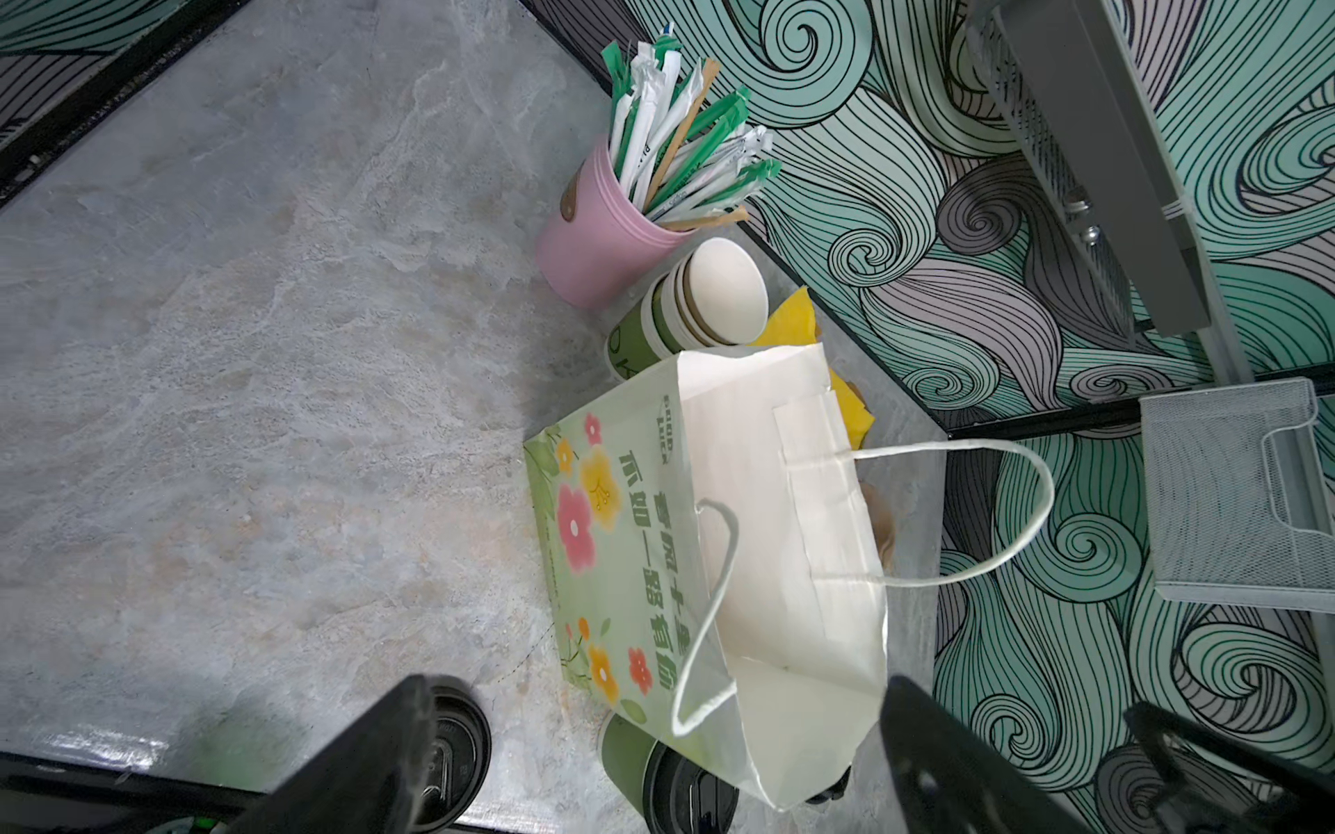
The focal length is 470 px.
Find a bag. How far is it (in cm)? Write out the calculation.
Location: (642, 470)
Endpoints: (630, 720), (836, 402)
Apparent size = √((836 - 630)² + (720 - 402)²) = 379 px
Physical size ≈ 23.8 cm
Distance from the camera = focal length · physical size / apparent size = 470 · 23.8 / 379 = 29.5 cm
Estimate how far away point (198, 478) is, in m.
0.316
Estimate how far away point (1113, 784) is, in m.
0.626
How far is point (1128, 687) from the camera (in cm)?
65.3
